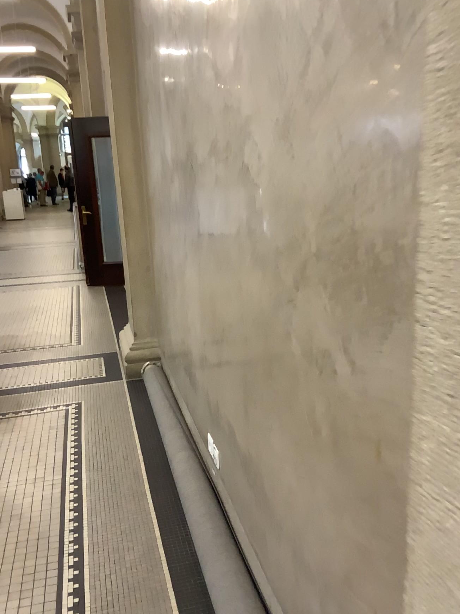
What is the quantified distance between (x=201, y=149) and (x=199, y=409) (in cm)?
122

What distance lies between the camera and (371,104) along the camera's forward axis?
887 mm

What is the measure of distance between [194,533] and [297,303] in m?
1.35

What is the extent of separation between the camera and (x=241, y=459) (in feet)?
6.49

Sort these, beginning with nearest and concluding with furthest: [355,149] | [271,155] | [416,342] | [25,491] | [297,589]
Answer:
[416,342], [355,149], [271,155], [297,589], [25,491]

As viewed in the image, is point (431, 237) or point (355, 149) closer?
point (431, 237)

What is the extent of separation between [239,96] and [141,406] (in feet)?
8.40

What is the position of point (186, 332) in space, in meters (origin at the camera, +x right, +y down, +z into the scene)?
(-0.22, 0.13, 2.80)

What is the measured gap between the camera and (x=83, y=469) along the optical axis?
2948 mm

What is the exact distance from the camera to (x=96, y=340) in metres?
4.96

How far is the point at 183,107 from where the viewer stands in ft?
7.67

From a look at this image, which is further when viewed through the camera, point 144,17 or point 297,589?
point 144,17

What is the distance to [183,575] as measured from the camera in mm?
2141

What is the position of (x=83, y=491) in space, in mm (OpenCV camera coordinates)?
(-717, 899, 2751)

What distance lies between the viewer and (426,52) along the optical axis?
0.46 metres

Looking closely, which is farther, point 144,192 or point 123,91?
point 123,91

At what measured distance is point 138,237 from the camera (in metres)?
4.22

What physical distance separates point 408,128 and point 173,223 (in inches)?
86.9

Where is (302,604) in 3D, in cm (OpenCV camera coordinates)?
(19, 79, 149)

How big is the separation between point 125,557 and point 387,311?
5.98 ft

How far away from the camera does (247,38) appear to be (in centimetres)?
145

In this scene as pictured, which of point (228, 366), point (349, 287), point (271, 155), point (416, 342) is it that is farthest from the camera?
point (228, 366)

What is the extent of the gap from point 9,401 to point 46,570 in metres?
1.87
